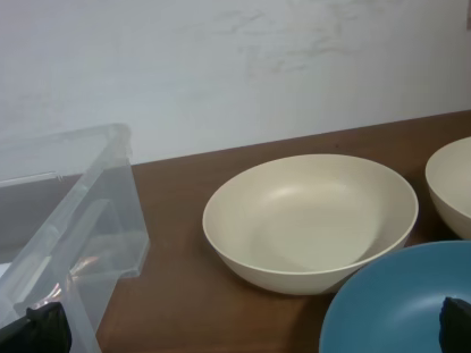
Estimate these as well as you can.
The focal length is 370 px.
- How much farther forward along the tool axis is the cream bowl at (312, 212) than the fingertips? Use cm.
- About 29.7 cm.
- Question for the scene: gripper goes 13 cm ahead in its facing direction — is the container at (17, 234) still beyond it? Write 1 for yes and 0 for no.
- 1
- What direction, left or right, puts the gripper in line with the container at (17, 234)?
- Left.
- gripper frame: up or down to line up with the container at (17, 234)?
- Down.
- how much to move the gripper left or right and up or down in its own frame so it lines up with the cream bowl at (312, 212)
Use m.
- Right by 0.074 m; down by 0.129 m.
